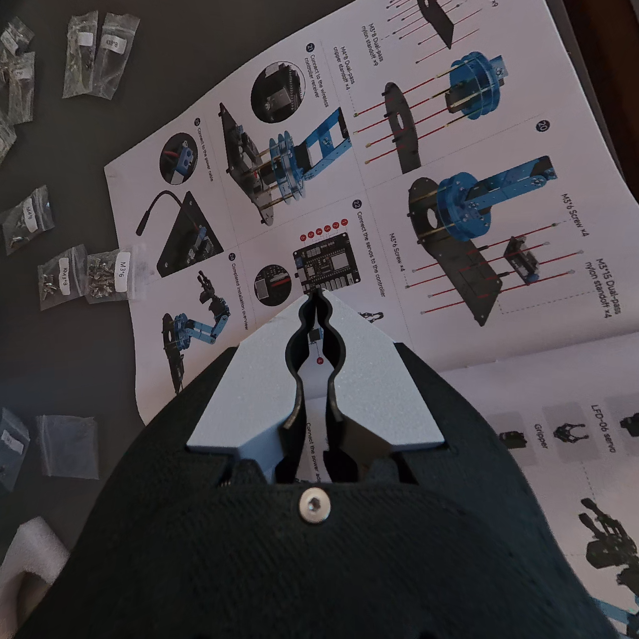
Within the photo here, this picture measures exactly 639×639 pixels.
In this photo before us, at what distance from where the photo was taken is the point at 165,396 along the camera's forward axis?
0.184 meters

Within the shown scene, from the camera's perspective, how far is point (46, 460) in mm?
220

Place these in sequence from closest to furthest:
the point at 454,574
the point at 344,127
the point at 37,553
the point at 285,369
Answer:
the point at 454,574, the point at 285,369, the point at 344,127, the point at 37,553

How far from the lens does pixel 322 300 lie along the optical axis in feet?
0.412

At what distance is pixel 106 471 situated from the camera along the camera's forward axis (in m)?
0.199

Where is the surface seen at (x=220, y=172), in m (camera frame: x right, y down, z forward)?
(-0.065, -0.096, 0.175)

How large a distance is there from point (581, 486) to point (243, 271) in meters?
0.195

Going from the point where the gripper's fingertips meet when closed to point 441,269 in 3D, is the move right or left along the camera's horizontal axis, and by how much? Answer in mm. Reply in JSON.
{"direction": "right", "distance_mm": 61}

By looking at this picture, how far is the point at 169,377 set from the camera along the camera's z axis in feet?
0.601

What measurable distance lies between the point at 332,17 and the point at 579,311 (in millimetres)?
204

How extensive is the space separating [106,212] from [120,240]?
30 mm

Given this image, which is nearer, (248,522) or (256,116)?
(248,522)

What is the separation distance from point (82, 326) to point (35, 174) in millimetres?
151

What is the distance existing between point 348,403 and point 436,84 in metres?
0.162

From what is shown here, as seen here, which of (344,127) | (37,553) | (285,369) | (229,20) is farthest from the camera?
(37,553)

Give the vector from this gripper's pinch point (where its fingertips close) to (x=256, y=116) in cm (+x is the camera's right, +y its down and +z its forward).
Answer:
(-3.8, -11.4, 1.5)

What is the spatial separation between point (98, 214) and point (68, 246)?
0.042 m

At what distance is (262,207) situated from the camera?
0.537ft

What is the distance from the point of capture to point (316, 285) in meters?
0.152

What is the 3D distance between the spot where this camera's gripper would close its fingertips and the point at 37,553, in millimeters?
296

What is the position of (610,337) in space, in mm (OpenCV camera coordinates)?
(119, 7, 110)

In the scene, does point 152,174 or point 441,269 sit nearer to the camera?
point 441,269

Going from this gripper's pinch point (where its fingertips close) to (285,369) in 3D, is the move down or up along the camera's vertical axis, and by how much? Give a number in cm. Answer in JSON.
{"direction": "down", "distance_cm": 2.9}

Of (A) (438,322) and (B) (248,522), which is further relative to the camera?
(A) (438,322)

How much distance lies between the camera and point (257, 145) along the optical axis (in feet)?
0.548

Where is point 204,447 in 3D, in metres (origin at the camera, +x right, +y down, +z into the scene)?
(-0.028, 0.031, 0.064)

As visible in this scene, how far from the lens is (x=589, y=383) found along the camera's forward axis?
0.368 ft
